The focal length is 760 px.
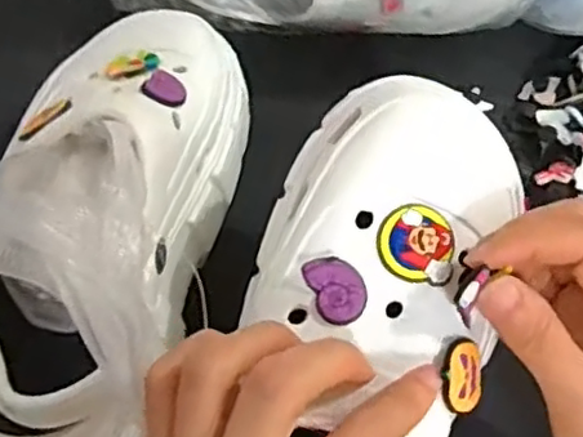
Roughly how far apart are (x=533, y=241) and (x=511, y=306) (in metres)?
0.025

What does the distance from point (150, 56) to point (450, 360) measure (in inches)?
8.52

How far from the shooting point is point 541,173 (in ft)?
1.434

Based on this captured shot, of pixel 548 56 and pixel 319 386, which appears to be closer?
pixel 319 386

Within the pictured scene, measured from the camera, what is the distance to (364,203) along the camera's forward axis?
301 mm

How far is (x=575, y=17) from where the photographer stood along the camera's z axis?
47.5 centimetres

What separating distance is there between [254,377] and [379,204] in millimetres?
90

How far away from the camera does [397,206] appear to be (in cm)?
29.9

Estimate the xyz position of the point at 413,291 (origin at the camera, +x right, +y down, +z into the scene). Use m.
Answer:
(0.047, 0.028, 0.293)

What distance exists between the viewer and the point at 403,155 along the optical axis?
11.89 inches

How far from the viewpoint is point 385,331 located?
29.1 cm

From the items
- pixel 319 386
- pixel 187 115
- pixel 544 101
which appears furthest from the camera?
pixel 544 101

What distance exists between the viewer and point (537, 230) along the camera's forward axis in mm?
269

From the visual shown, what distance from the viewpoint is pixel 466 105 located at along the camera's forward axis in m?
0.315

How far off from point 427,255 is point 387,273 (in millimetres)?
17

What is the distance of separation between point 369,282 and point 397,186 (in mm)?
40

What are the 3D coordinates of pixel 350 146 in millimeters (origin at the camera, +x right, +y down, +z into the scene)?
(24, -29, 306)

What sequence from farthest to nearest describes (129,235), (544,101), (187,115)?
(544,101), (187,115), (129,235)

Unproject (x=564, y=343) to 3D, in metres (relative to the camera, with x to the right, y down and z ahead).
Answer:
(0.099, 0.046, 0.271)

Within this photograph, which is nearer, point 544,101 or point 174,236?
point 174,236

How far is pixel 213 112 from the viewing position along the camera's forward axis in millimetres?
390

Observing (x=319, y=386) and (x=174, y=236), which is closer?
(x=319, y=386)

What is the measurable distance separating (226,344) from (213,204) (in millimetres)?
149
